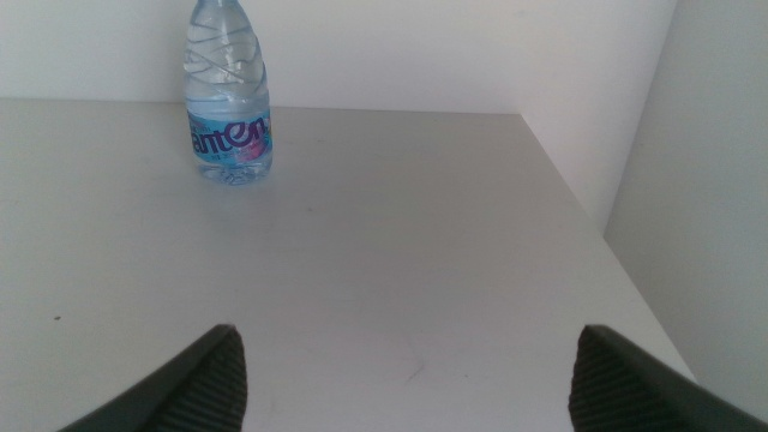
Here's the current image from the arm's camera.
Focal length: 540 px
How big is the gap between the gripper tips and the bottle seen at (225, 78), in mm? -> 362
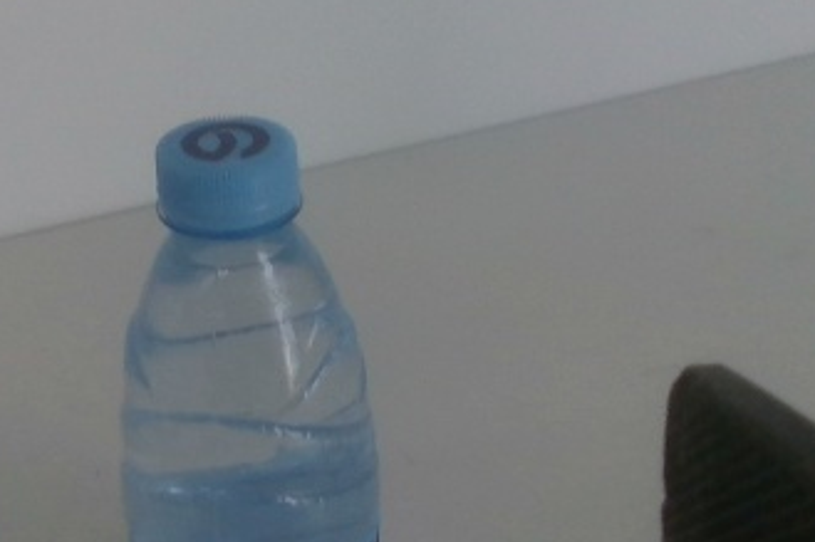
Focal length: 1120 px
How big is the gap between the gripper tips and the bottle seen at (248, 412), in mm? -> 152
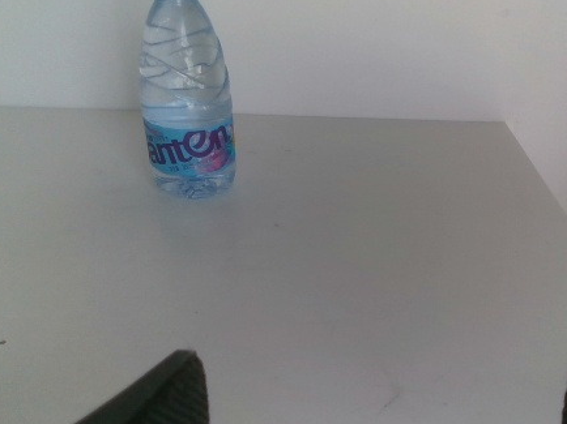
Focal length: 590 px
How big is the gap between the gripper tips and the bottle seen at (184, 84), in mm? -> 362
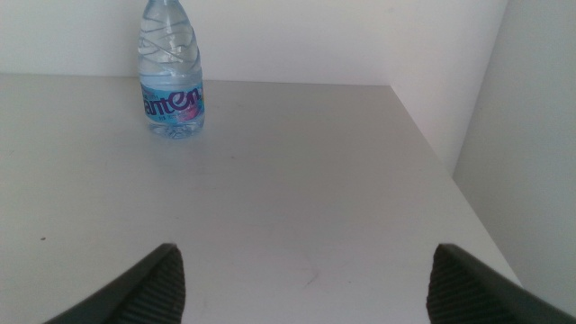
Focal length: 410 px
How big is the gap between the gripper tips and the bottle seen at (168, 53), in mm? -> 362
